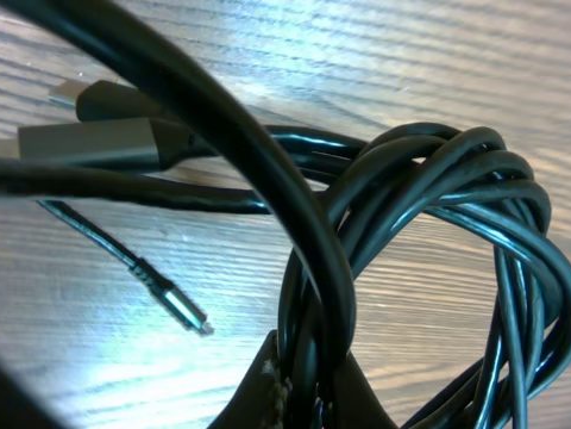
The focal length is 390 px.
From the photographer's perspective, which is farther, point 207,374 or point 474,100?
point 207,374

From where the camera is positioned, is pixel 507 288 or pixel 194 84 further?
pixel 507 288

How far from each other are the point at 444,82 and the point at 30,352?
0.260 metres

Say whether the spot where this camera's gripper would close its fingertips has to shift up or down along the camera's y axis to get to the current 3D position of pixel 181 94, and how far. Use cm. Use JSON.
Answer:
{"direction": "up", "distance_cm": 5.0}

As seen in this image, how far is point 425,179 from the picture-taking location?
8.4 cm

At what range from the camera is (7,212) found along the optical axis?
183 millimetres

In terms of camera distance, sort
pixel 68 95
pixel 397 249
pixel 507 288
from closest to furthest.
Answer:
pixel 507 288 < pixel 68 95 < pixel 397 249

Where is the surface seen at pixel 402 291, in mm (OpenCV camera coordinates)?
(76, 49, 244)

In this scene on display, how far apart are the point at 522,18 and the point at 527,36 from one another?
0.033 feet

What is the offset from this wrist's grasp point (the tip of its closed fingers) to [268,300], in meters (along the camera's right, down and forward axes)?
(-0.016, 0.016, 0.131)

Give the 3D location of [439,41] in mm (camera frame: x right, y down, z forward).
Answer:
(80, -90, 194)

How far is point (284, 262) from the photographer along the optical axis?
219 millimetres

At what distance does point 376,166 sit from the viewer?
0.084 meters

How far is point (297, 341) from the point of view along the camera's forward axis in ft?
0.263

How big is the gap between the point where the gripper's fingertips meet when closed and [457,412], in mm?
67

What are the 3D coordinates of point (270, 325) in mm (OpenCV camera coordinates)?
(-9, 67, 233)

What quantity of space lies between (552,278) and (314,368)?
72 millimetres

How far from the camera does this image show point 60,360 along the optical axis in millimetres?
213

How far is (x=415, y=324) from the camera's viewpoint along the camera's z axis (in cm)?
25.6

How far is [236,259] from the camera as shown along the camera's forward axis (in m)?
0.213

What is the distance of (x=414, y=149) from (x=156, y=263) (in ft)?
0.514

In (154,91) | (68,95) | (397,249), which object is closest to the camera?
(154,91)

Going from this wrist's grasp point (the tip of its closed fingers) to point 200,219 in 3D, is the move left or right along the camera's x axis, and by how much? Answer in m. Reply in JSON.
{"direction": "left", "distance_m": 0.049}

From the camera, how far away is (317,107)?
0.636 feet

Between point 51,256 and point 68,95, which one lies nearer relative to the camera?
point 68,95

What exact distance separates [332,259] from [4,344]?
20.9cm
